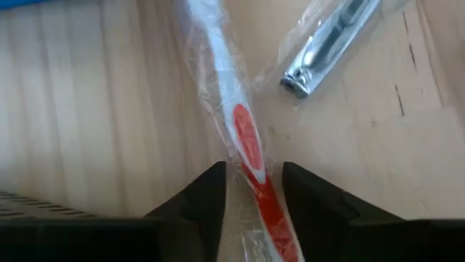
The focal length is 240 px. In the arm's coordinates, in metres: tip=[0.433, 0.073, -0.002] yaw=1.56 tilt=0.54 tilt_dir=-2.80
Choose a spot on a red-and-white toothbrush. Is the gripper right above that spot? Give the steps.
Red-and-white toothbrush: at (236, 120)
Spot straight below the gripper: (256, 174)
Error right in the image: about -0.009 m
Error up in the image: about 0.026 m
Image right, in the arm's axes = (cos(yaw), sin(yaw)) = (cos(1.56), sin(1.56)) = (0.011, 1.000)
Image up, in the arm's axes = (-sin(yaw), cos(yaw)) = (-1.000, 0.011)
Move = error right * image right + error up * image up = -0.009 * (0.011, 1.000) + 0.026 * (-1.000, 0.011) = (-0.026, -0.009) m
Goal = tip + move = (0.433, 0.073) + (-0.026, -0.009) = (0.407, 0.064) m
Distance to move = sqrt((-0.026)^2 + (-0.009)^2) = 0.028 m
Lined up (within 0.02 m)? 0.028 >= 0.02, so no
